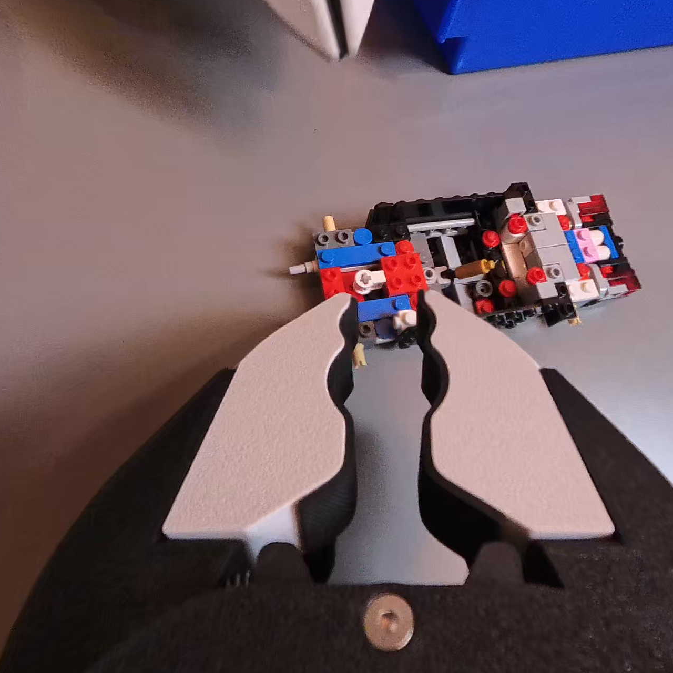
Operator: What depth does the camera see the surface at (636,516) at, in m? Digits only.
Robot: 0.060
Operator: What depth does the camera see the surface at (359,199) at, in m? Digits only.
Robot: 0.194
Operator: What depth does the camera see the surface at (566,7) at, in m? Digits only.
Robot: 0.192
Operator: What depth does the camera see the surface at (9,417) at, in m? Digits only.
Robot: 0.158
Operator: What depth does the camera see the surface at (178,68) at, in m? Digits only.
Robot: 0.207
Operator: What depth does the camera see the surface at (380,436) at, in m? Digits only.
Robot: 0.163
